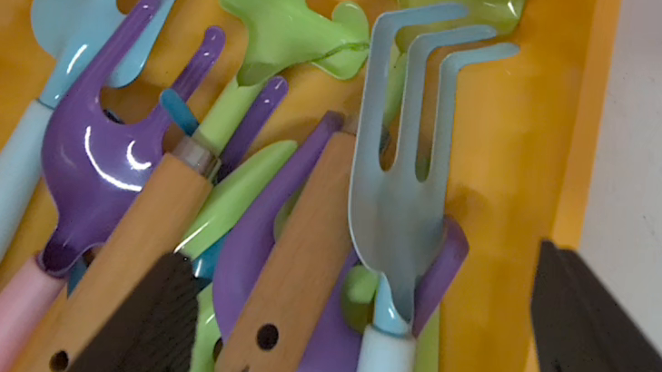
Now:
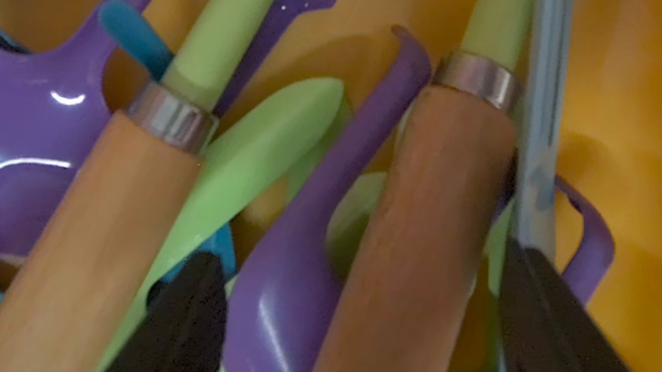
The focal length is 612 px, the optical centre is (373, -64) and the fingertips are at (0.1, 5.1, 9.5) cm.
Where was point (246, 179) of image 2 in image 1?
[243, 196]
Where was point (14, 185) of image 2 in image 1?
[115, 200]
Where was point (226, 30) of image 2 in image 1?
[229, 109]
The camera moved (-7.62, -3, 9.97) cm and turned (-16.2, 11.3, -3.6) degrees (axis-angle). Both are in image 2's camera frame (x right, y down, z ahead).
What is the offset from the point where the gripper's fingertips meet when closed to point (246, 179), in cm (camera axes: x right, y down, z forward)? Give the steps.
Same point in image 1: (243, 196)
Lens distortion: small
Without the rotation = (243, 196) rotated by (16.2, -11.3, 3.6) degrees = (113, 7)
Shift in y = 7 - 179 = -172 px
Pixels from centre = 7 - (-64) = 71 px
Depth = (focal length * move down - pixels from centre * move ahead) / shift = (612 * (-3) - 71 * 9.97) / (-172) = (-1836 - 707.87) / (-172) = -2543.87 / (-172) = 14.8 cm
Right of the camera ~ -3.1 cm
Down from the camera ~ 5.5 cm
Offset = (right, down, depth) - fingertips = (-3.1, 5.5, 14.8) - (0.1, 5.1, 9.5) = (-3.2, 0.4, 5.3) cm
If I closed now, would that point be between the fingertips? no
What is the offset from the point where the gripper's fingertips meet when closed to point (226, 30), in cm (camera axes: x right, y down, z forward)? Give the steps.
Same point in image 1: (229, 109)
Lens distortion: small
Without the rotation = (229, 109) rotated by (16.2, -11.3, 3.6) degrees = (96, -77)
Shift in x = 96 - 226 = -130 px
Pixels from centre = 96 - 373 = -277 px
Depth = (focal length * move right - pixels from centre * move ahead) / shift = (612 * (-7.62) - (-277) * 9.97) / (-130) = (-4663.44 - (-2761.69)) / (-130) = -1901.75 / (-130) = 14.6 cm
Right of the camera = (x - centre x) * depth / focal length = (226 - 373) * 14.6 / 612 = -3.5 cm
Down from the camera = (y - centre y) * depth / focal length = (30 - (-64)) * 14.6 / 612 = 2.2 cm
Offset = (right, down, depth) - fingertips = (-3.5, 2.2, 14.6) - (0.1, 5.1, 9.5) = (-3.6, -2.9, 5.1) cm
If I closed now, would that point be between the fingertips? no
